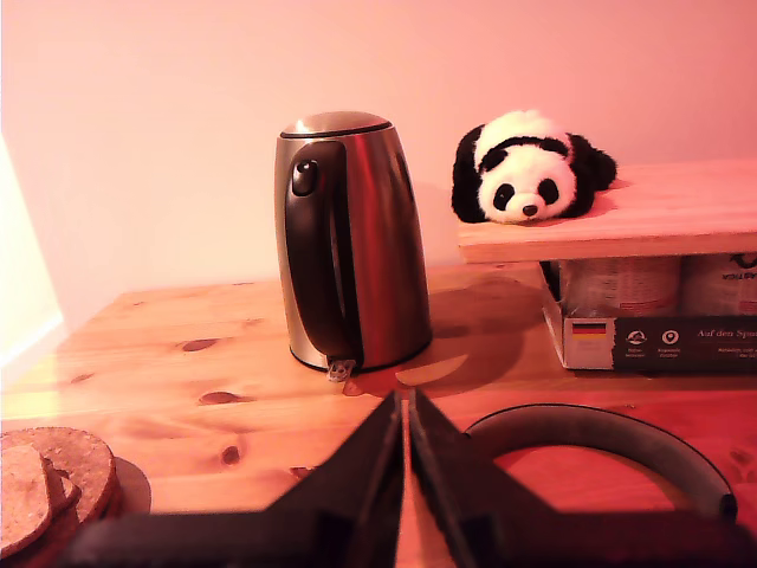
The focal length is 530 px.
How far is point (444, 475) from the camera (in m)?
0.089
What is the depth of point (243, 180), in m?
0.777
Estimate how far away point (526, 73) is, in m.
0.717
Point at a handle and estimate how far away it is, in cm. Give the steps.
Pixel: (316, 221)
Edge pixels: (311, 143), (329, 360)
Span in pixels = sqrt((329 - 311)^2 + (360 - 143)^2) = 218 px
Real span ≈ 18.2 cm
Depth = focal length * real span / span in pixels = 530 * 18.2 / 218 = 44.2 cm
